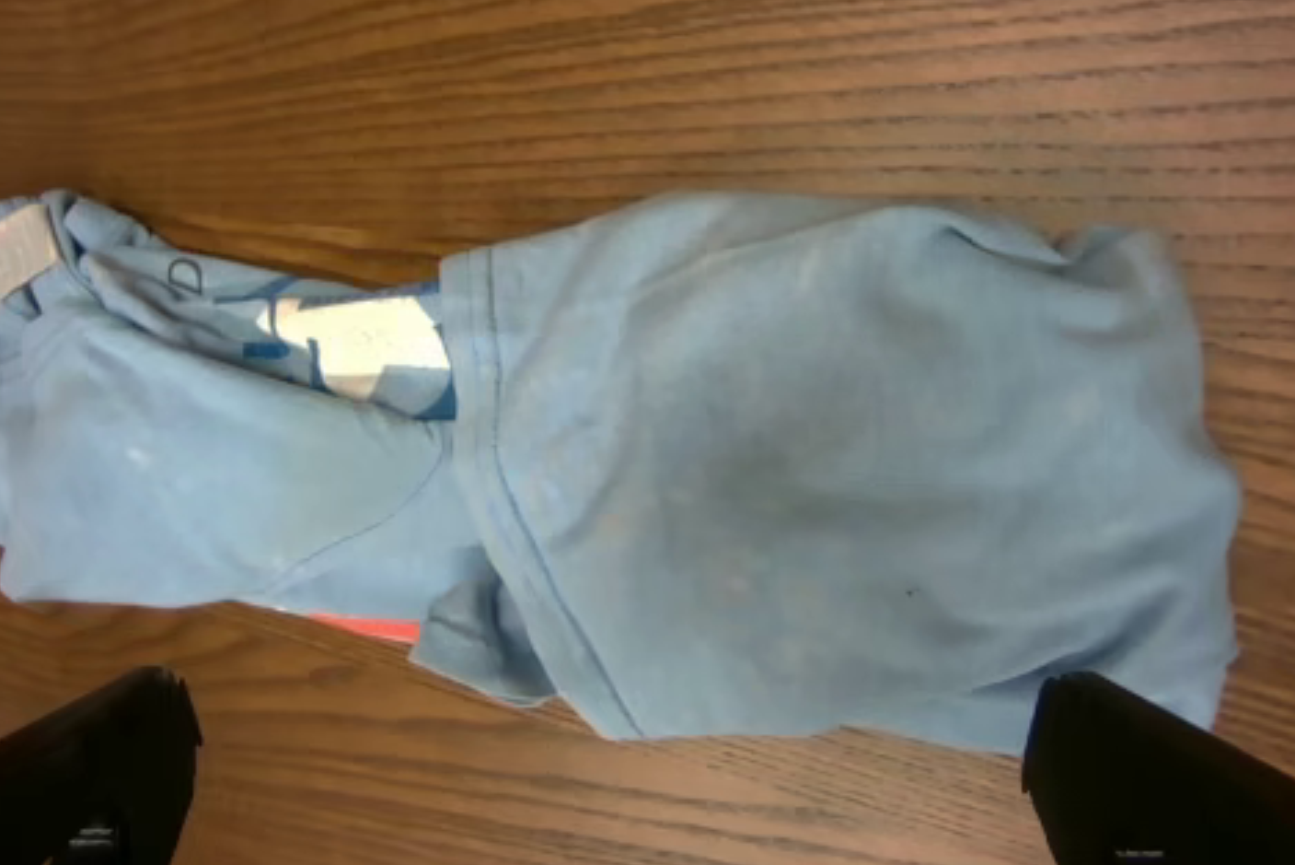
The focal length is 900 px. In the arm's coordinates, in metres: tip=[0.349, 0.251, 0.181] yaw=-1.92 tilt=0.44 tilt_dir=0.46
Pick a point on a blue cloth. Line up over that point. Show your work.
Blue cloth: at (818, 490)
Spot straight below the gripper: (798, 447)
Error right in the picture ~ 0.006 m
Error up in the picture ~ -0.012 m
Picture right, in the arm's axes = (cos(yaw), sin(yaw)) = (cos(-1.92), sin(-1.92)) = (-0.342, -0.940)
Picture up, in the arm's axes = (-sin(yaw), cos(yaw)) = (0.940, -0.342)
Move = error right * picture right + error up * picture up = 0.006 * (-0.342, -0.940) + (-0.012) * (0.940, -0.342) = (-0.013, -0.002) m
New position = tip + move = (0.349, 0.251) + (-0.013, -0.002) = (0.336, 0.249) m
Distance to move = sqrt((-0.013)**2 + (-0.002)**2) = 0.013 m
Already lined up (within 0.02 m)? 0.013 < 0.02, so yes
